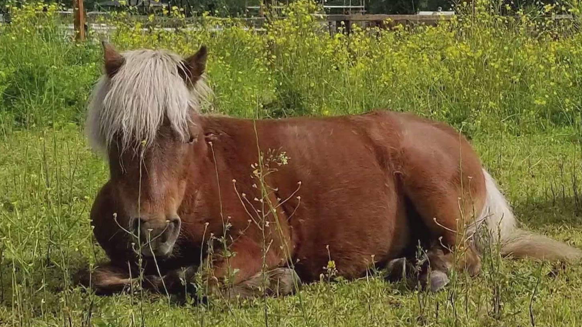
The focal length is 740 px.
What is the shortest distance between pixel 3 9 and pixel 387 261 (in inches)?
646

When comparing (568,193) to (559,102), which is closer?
(568,193)

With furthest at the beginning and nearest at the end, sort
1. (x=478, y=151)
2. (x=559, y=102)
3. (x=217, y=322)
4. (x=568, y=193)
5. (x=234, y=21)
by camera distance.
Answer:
(x=234, y=21) → (x=559, y=102) → (x=478, y=151) → (x=568, y=193) → (x=217, y=322)

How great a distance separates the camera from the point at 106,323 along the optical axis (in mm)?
3522

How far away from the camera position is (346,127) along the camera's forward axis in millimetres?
4908

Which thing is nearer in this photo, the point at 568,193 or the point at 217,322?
the point at 217,322

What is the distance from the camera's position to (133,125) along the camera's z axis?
373 centimetres

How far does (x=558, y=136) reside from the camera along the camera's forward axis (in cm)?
934

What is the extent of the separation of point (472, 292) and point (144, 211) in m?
1.90

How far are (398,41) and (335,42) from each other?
5.48 ft

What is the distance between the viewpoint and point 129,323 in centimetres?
367

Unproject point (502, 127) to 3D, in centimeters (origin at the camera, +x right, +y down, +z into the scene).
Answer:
(274, -47, 943)

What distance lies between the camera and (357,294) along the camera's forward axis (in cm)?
422

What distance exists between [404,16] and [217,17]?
4.58m

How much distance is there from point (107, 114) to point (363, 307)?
1708mm

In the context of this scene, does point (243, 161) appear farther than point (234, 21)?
No

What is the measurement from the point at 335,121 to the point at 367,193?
605 mm

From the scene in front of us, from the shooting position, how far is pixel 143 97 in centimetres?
377

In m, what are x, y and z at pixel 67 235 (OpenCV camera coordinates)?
(-1.37, 0.44, 4.60)

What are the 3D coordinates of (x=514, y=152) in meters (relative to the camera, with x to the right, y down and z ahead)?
(2.57, -0.13, 8.34)

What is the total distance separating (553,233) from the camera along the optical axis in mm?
5436

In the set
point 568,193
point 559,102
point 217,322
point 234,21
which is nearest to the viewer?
point 217,322

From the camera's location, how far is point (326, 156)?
4.69 m
